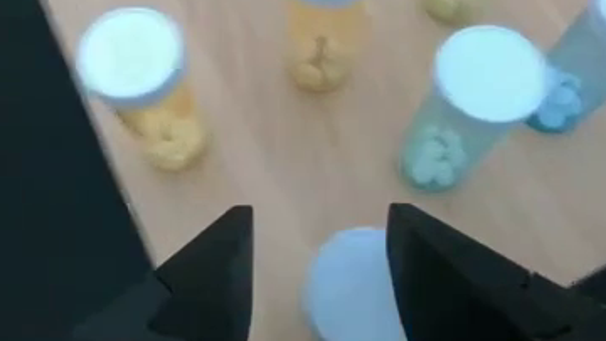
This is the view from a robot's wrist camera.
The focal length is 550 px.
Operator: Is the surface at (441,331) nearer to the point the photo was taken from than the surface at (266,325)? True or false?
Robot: True
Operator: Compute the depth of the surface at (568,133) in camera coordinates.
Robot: 7.5 inches
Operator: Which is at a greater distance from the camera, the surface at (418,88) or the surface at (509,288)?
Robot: The surface at (418,88)
